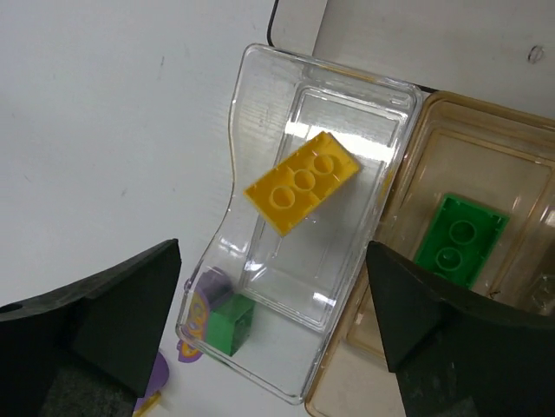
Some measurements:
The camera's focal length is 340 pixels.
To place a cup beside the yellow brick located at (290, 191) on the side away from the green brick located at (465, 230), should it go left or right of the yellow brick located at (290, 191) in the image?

left

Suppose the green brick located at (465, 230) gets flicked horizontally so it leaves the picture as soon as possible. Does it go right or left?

right

